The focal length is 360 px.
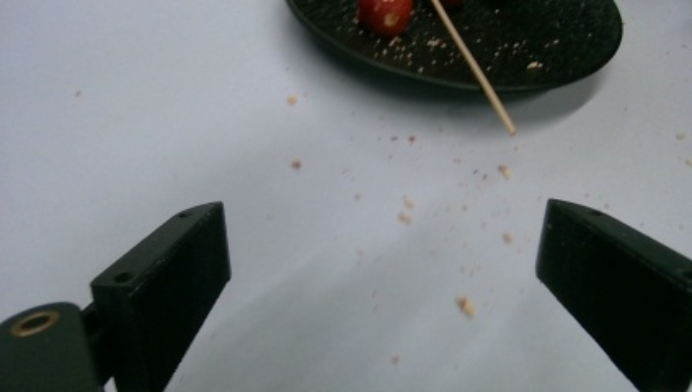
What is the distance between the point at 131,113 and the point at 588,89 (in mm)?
251

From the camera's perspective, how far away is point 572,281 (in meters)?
0.083

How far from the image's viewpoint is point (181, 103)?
7.01 inches

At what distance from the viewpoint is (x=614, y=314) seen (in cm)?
7.2

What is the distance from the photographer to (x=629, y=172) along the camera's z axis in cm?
17.1

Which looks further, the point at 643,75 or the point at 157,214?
the point at 643,75

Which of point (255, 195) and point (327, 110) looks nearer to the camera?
point (255, 195)

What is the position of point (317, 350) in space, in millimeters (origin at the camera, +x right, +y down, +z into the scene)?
(-10, 51, 118)

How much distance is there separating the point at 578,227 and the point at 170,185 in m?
0.146

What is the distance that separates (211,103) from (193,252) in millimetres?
125

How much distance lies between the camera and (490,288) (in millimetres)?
134

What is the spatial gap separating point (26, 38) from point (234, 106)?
0.132 metres

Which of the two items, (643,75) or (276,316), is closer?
(276,316)

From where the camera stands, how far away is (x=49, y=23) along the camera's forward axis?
0.209 m

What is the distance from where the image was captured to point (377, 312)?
0.415ft

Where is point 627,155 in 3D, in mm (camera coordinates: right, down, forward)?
(142, -20, 177)

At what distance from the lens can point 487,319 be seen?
12.7 centimetres
